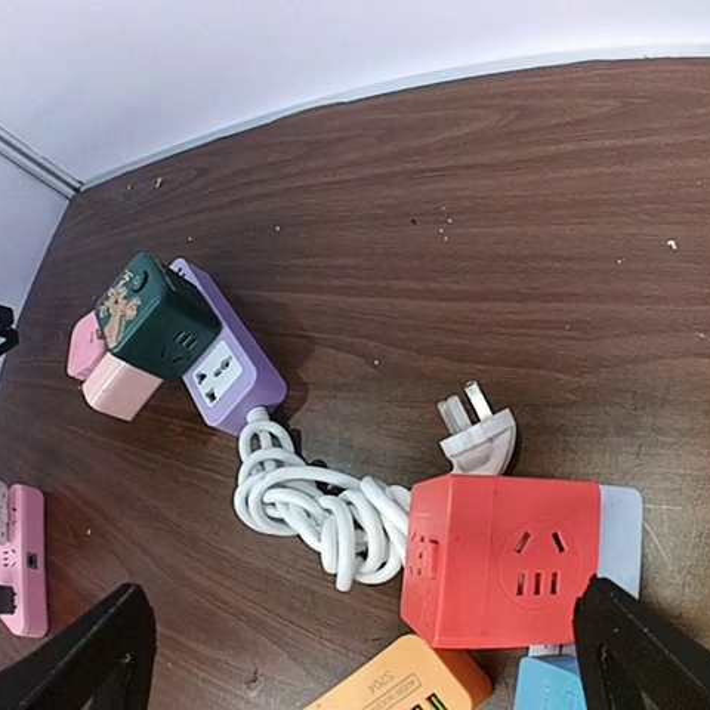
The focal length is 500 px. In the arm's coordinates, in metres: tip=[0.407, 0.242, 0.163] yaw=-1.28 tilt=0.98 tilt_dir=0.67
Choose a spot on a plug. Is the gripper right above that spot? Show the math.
Plug: pixel (479, 447)
Where the gripper would land: (463, 604)
Gap right in the picture ≈ -0.005 m (measured in the arm's xy plane; from this camera angle, the point appears right of the landing spot)
Gap up in the picture ≈ 0.065 m
Picture right, in the arm's axes = (cos(yaw), sin(yaw)) = (cos(-1.28), sin(-1.28)) = (0.287, -0.958)
Picture up, in the arm's axes = (-sin(yaw), cos(yaw)) = (0.958, 0.287)
Move = gap right × picture right + gap up × picture up = -0.005 × (0.287, -0.958) + 0.065 × (0.958, 0.287) = (0.061, 0.023) m
New position = tip + move = (0.407, 0.242) + (0.061, 0.023) = (0.468, 0.265) m
Distance to move = √(0.061² + 0.023²) = 0.065 m
Lined up (within 0.02 m)? 0.065 ≥ 0.02, so no
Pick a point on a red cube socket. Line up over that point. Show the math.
Red cube socket: pixel (503, 553)
Where the gripper would land: (463, 604)
Gap right in the picture ≈ 0.012 m
Gap up in the picture ≈ 0.016 m
Picture right, in the arm's axes = (cos(yaw), sin(yaw)) = (cos(-1.28), sin(-1.28)) = (0.287, -0.958)
Picture up, in the arm's axes = (-sin(yaw), cos(yaw)) = (0.958, 0.287)
Move = gap right × picture right + gap up × picture up = 0.012 × (0.287, -0.958) + 0.016 × (0.958, 0.287) = (0.019, -0.007) m
New position = tip + move = (0.407, 0.242) + (0.019, -0.007) = (0.426, 0.235) m
Distance to move = √(0.019² + (-0.007)²) = 0.02025 m
Lined up already (within 0.02 m)? 0.02025 ≥ 0.02, so no
